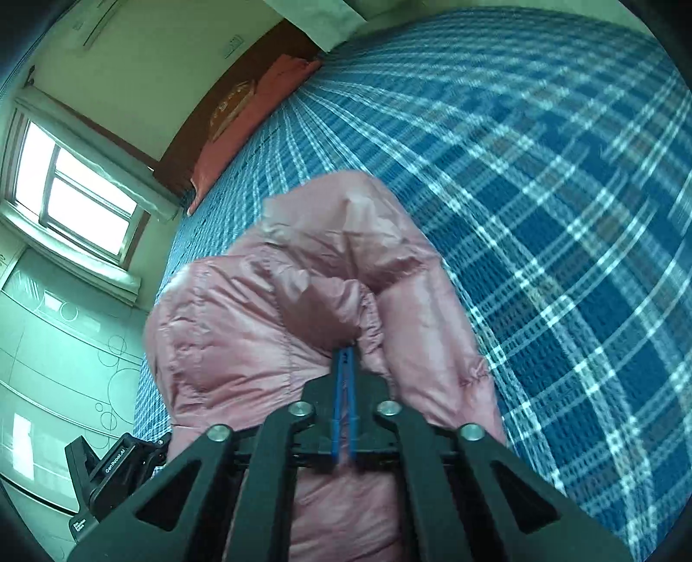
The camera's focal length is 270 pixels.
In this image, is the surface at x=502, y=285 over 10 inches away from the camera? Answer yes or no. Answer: No
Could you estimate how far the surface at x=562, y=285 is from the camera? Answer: 3.4 inches
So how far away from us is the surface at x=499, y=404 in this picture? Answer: 3.5 inches
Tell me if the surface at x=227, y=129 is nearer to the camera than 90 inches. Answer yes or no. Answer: Yes
